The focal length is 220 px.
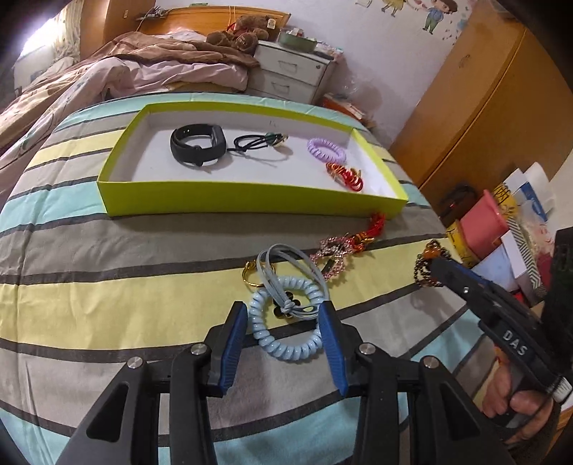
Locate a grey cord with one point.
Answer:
[287, 264]

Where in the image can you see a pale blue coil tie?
(287,322)

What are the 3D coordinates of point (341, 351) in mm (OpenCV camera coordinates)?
(23, 40, 79)

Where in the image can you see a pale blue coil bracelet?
[283,342]

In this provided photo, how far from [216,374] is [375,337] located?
0.394ft

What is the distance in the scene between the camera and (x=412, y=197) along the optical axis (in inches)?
10.93

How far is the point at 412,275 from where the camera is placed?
0.192m

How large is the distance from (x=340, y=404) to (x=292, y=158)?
23.4 centimetres

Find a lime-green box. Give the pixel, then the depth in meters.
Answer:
(232,199), 0.151 meters

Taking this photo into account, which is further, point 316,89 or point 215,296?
point 316,89

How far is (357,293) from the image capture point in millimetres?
161

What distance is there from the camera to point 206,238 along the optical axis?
147 millimetres

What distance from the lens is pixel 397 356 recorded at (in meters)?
0.137

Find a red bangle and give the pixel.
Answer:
[346,176]

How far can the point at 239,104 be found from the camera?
0.219 meters

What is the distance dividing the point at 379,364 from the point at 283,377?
66mm

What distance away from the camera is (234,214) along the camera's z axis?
166 millimetres

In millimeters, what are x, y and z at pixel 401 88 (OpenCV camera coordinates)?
(806, -1119, 1043)

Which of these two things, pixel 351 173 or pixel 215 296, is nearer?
pixel 215 296

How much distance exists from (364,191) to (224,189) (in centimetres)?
16.9

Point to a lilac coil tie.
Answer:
(326, 150)

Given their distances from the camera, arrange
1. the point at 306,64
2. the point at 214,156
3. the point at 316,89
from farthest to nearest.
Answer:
the point at 316,89
the point at 306,64
the point at 214,156

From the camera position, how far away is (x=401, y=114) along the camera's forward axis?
1193 millimetres
